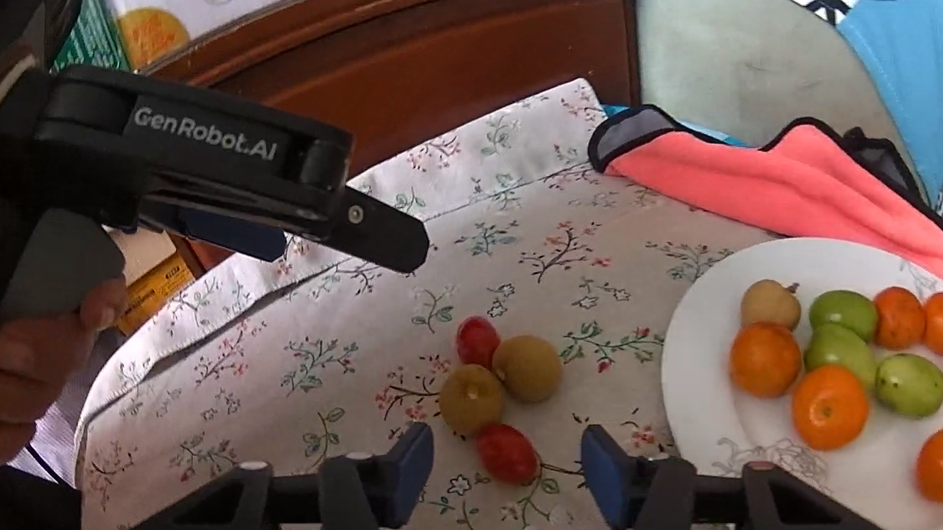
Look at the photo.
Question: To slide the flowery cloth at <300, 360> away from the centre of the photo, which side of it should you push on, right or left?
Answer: Right

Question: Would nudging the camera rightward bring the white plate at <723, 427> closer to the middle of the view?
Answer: Yes

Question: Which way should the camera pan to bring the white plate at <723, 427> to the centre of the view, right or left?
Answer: Right

